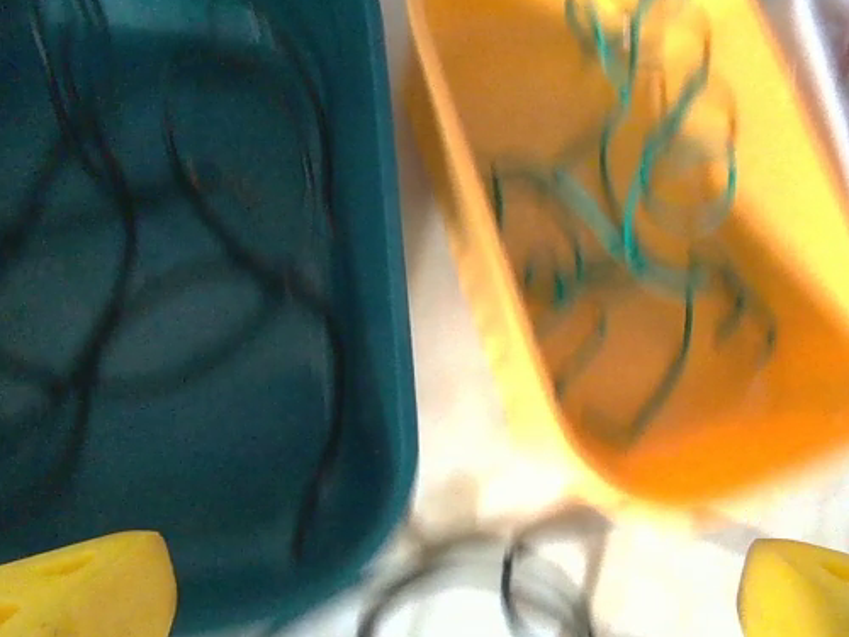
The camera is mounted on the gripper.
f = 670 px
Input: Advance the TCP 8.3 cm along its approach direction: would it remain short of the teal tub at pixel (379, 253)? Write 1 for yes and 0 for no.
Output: 1
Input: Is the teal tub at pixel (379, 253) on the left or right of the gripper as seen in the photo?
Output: left
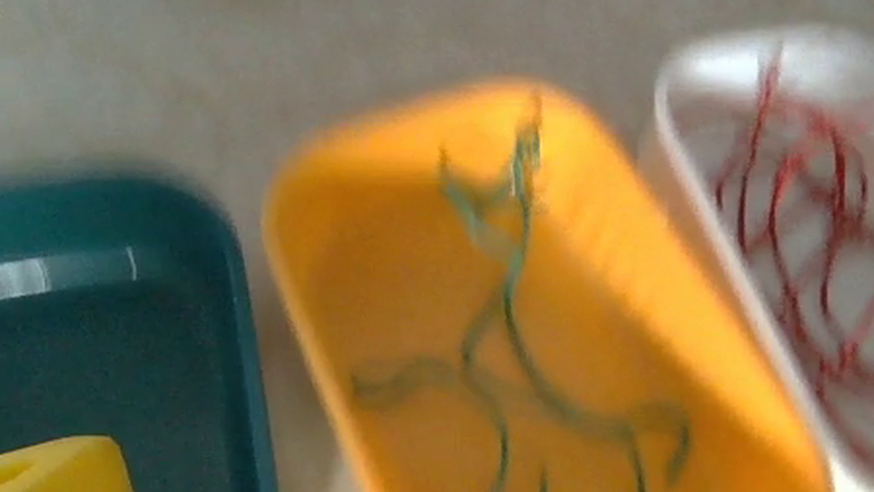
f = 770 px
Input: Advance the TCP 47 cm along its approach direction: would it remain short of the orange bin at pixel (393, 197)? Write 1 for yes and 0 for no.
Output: 0
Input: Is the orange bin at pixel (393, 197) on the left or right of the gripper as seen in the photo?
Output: left
